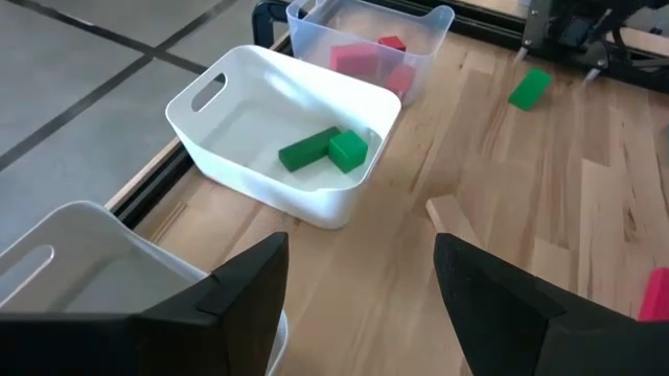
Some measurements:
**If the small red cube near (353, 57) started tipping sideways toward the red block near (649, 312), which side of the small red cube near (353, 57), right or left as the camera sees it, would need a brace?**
right

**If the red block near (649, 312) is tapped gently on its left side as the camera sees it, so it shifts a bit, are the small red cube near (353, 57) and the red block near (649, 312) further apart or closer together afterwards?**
further apart

